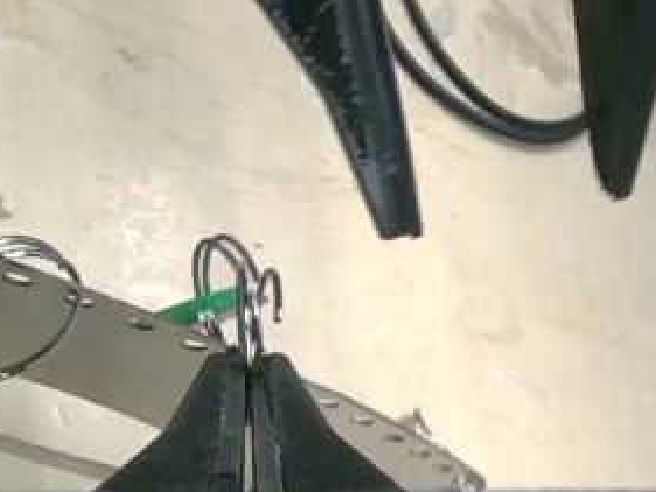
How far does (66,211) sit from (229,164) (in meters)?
0.073

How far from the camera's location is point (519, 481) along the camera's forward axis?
0.428m

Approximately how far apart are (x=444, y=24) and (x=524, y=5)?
0.210ft

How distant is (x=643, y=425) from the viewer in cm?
47.8

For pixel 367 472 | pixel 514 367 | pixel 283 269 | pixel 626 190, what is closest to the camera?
pixel 367 472

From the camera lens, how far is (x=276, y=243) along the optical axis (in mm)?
402

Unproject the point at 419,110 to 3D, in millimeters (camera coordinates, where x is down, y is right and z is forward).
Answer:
(-63, 41, 470)

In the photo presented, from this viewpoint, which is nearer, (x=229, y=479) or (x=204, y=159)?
(x=229, y=479)

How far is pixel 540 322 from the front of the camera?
465 millimetres

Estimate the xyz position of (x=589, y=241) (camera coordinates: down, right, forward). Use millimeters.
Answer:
(-3, 126, 502)

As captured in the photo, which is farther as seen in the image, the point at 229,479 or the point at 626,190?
the point at 626,190

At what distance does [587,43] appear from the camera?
166mm

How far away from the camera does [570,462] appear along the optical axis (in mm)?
447

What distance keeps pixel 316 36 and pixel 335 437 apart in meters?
0.061

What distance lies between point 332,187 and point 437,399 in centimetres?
9.6

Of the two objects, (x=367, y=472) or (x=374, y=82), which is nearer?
(x=367, y=472)

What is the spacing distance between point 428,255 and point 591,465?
0.115 meters

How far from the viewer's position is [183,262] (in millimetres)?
377

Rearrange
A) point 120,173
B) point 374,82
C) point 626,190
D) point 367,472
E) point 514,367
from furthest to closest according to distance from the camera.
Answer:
1. point 514,367
2. point 120,173
3. point 626,190
4. point 374,82
5. point 367,472

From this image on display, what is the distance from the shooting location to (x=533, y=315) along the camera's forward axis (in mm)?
464

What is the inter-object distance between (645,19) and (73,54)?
0.924ft

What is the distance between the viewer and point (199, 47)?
0.414m

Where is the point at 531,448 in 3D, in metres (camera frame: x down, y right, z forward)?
(0.084, 0.084, 0.437)
